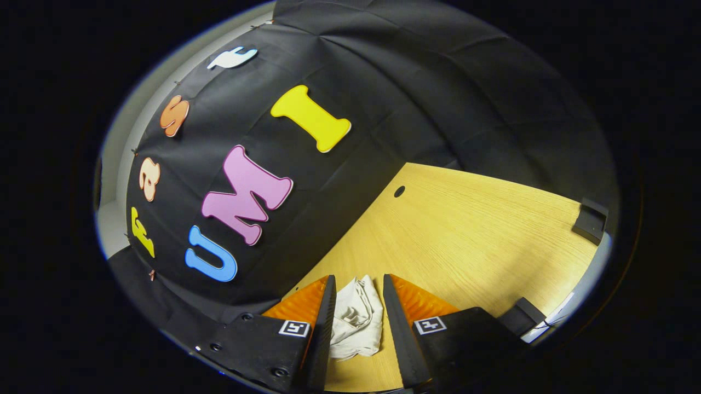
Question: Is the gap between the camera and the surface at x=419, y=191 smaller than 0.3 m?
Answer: No

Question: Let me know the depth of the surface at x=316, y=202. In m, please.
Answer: 0.702

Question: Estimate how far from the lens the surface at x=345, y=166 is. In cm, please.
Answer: 69.8

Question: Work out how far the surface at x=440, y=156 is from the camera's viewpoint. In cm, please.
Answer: 69.9

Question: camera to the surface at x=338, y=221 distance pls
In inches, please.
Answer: 30.1

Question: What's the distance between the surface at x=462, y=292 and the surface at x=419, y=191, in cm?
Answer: 39.0

